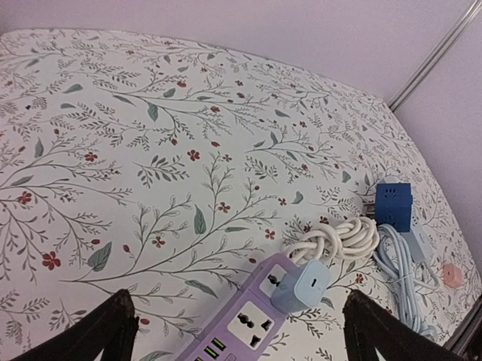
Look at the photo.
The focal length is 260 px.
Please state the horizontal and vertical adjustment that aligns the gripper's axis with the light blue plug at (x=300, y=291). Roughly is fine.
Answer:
Right: 0.05 m and down: 0.08 m
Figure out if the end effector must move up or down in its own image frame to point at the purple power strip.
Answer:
Down
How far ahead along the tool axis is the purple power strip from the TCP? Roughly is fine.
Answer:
0.05 m
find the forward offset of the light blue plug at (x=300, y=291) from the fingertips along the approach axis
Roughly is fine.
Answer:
0.07 m
